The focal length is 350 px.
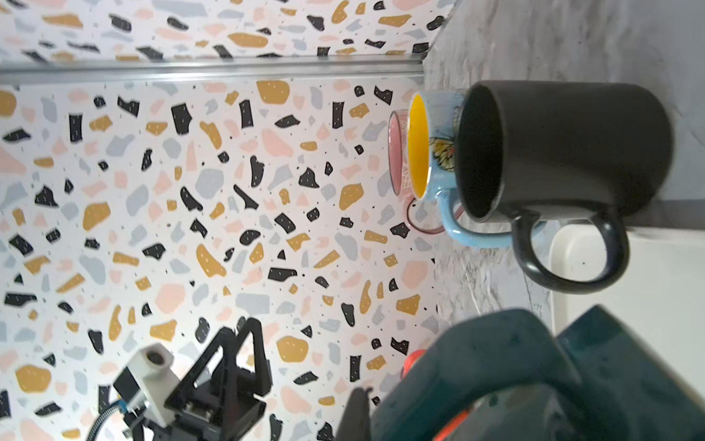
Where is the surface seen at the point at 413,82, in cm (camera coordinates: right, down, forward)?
(13.3, -27.8, 73.8)

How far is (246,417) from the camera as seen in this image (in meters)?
0.377

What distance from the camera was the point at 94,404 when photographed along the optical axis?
0.770 m

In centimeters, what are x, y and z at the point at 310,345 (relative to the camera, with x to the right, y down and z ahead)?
(-8.6, 24.5, 76.9)

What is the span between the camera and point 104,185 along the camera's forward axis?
0.738m

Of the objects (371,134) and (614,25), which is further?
(371,134)

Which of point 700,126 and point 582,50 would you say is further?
point 582,50

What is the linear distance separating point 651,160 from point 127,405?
48.7 centimetres

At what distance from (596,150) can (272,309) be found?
68.8 centimetres

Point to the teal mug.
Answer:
(676, 436)

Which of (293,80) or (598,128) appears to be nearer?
(598,128)

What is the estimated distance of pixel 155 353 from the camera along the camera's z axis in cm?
40.6

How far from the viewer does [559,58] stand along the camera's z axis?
26.8 cm

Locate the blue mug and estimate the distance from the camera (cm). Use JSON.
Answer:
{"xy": [443, 152], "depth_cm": 25.4}

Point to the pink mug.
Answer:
[396, 152]

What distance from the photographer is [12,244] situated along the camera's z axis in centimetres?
74.6

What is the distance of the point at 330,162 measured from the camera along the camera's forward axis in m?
0.747

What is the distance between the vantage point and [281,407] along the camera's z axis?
775 millimetres

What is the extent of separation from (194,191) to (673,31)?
0.754 meters

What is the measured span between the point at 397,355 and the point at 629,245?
619mm
